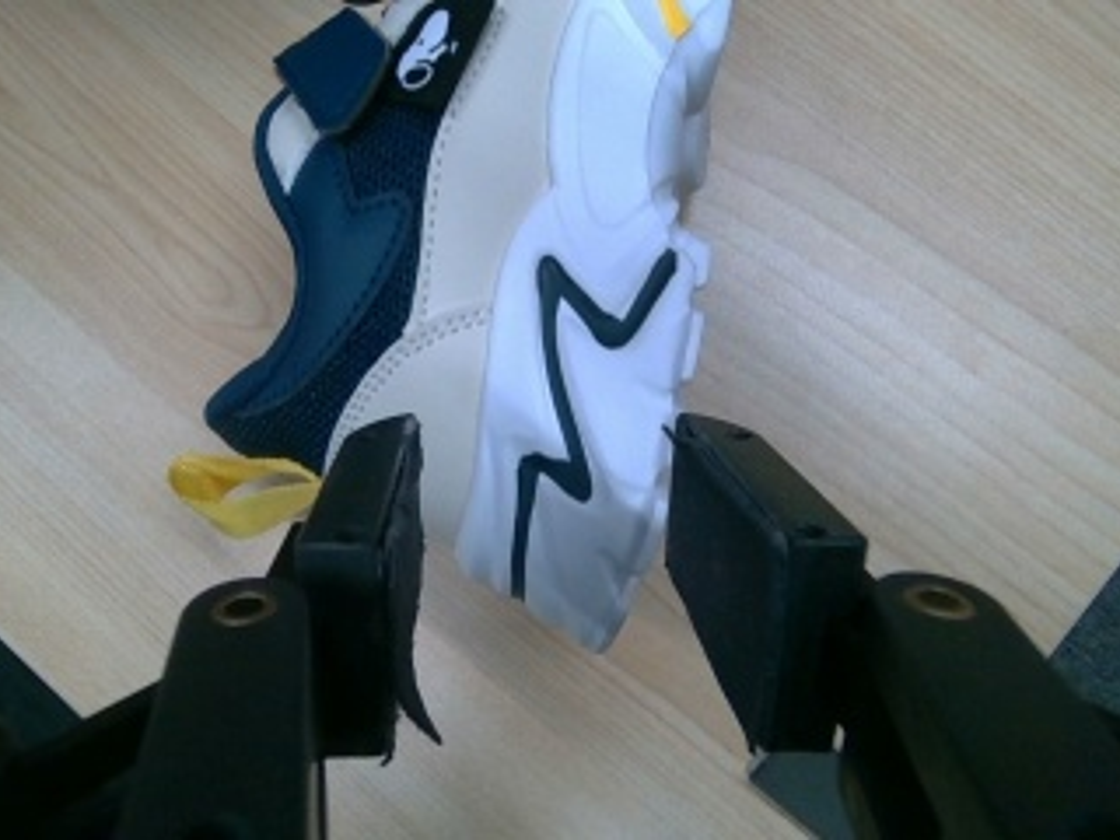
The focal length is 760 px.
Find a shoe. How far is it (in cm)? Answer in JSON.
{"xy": [484, 131], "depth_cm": 13.8}
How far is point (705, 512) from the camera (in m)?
0.087
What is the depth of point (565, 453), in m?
0.133
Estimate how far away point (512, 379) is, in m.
0.137
